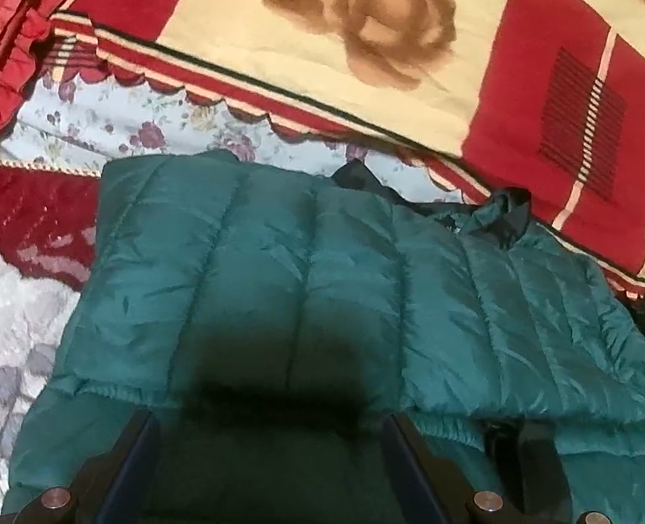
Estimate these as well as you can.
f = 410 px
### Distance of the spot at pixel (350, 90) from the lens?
0.318 m from the camera.

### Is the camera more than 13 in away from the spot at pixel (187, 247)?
no

